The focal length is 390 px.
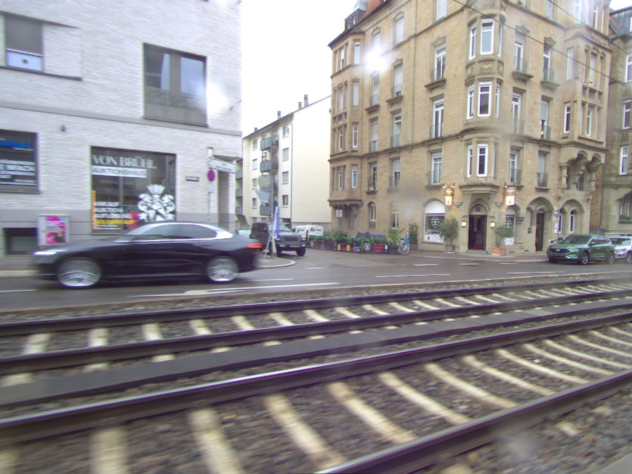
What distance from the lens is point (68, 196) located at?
13.1 m

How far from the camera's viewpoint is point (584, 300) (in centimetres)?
791

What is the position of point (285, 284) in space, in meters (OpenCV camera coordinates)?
(-0.72, 1.09, 9.32)

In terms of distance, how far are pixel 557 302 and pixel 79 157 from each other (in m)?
14.5

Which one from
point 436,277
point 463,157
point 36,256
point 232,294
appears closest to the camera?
point 232,294

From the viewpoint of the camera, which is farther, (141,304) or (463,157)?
(463,157)

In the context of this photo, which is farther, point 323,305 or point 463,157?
point 463,157

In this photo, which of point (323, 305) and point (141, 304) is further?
point (323, 305)

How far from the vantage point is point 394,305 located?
7.66 metres

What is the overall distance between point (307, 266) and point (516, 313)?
7.96 meters

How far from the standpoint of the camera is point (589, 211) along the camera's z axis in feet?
104

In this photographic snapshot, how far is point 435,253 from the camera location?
22683 millimetres

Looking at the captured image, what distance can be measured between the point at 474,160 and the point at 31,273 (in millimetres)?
21762

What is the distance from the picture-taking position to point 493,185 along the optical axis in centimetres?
2336

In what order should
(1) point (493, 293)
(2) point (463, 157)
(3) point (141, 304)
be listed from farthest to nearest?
(2) point (463, 157), (1) point (493, 293), (3) point (141, 304)

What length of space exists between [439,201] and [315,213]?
77.2 ft

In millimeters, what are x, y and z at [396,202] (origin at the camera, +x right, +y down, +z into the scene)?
(6269, -2576, 30101)

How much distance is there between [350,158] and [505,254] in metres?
16.0

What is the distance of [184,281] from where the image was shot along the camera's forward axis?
31.0 feet

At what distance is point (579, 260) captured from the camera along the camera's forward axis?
20250mm

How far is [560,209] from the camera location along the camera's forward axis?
28138mm

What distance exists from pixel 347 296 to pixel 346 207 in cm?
2877

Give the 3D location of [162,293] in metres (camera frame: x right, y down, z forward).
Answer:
(-2.91, 1.03, 7.54)
